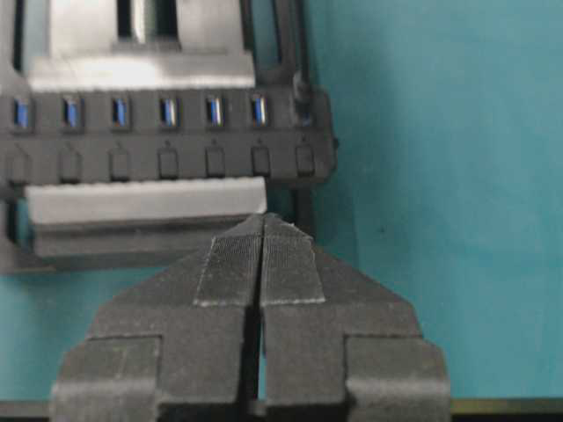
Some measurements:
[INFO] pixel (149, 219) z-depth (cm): 24
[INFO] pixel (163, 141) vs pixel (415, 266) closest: pixel (163, 141)
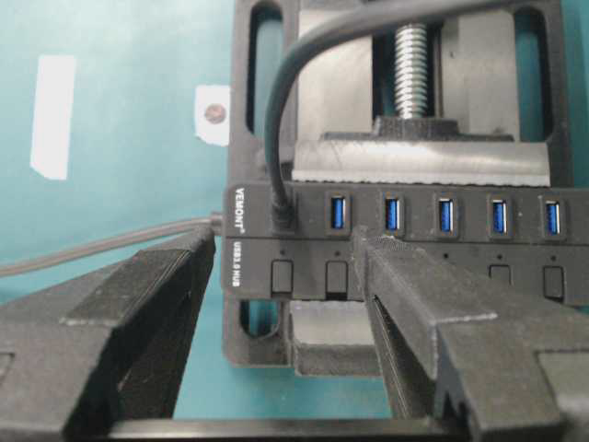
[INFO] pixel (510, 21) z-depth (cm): 27
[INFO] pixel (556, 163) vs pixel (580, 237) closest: pixel (580, 237)
